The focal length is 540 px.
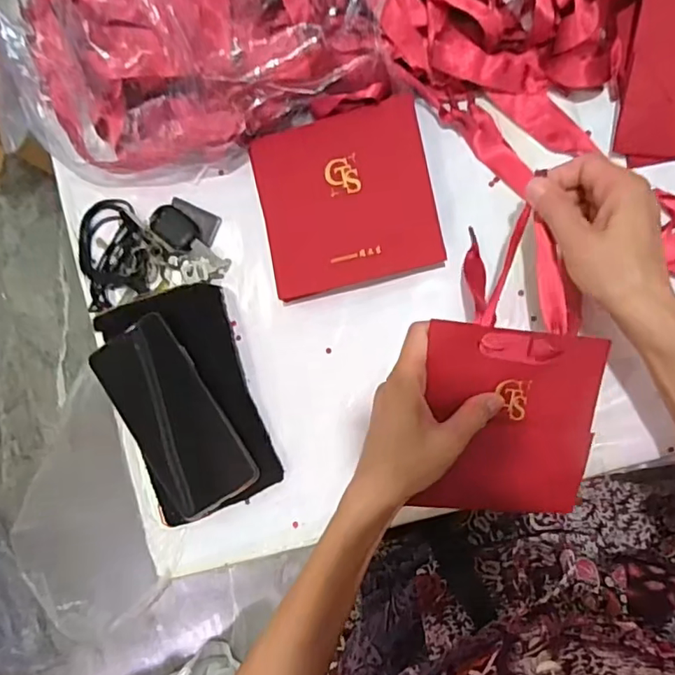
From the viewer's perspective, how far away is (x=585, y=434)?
0.384m

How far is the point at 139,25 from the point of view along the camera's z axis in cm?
47.7

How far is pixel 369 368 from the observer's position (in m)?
0.455

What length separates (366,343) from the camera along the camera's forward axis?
0.458 metres

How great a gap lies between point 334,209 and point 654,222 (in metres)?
0.238

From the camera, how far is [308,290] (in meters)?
0.464

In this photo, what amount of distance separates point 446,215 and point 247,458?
0.857ft

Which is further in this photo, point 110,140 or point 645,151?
point 110,140

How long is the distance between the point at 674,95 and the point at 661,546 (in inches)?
14.69

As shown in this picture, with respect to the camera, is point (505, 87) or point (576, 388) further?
point (505, 87)

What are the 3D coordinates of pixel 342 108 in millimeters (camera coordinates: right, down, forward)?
(8, -182, 481)

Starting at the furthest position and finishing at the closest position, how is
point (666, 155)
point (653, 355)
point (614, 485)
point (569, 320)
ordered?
point (614, 485) > point (666, 155) > point (569, 320) > point (653, 355)

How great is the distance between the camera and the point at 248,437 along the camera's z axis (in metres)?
0.462

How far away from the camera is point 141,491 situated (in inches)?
19.00

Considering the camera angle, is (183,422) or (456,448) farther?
(183,422)

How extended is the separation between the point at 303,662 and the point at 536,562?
0.207m

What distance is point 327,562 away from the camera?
33.3 cm

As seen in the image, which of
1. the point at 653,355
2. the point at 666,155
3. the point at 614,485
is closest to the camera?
the point at 653,355

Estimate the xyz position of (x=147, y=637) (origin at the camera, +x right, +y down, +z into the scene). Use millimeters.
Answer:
(-489, 786, 1334)

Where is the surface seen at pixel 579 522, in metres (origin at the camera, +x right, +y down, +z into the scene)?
(0.231, 0.178, 0.471)

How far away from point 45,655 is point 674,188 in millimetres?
1689

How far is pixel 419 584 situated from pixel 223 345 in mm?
272

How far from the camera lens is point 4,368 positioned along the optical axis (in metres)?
1.464
